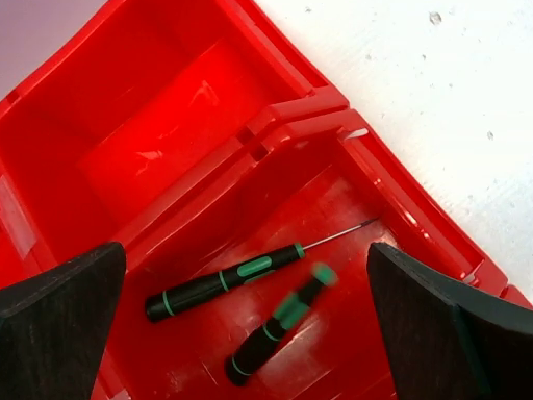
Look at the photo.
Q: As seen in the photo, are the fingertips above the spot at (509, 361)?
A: yes
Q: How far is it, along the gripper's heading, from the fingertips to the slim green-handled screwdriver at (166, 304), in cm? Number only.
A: 2.7
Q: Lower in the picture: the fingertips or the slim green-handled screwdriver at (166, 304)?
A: the slim green-handled screwdriver at (166, 304)
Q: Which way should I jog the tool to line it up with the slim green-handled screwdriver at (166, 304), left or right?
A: left
